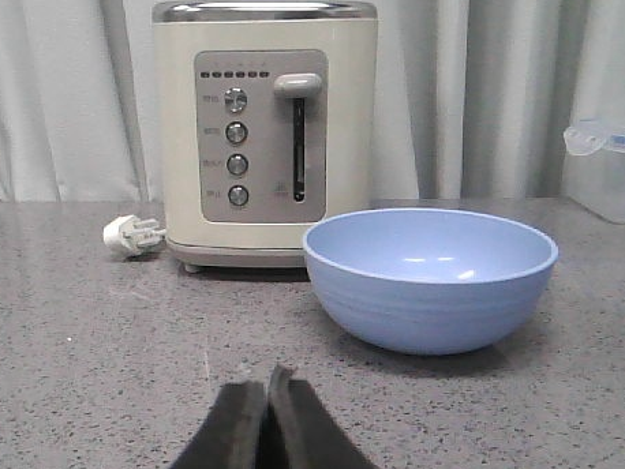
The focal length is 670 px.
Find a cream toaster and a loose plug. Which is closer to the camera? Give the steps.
Cream toaster: pixel (264, 130), depth ≈ 42.0 cm
Loose plug: pixel (130, 235), depth ≈ 49.7 cm
Depths: 42.0 < 49.7
Answer: cream toaster
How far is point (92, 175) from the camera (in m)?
0.698
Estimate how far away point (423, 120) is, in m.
0.680
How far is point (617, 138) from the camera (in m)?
0.559
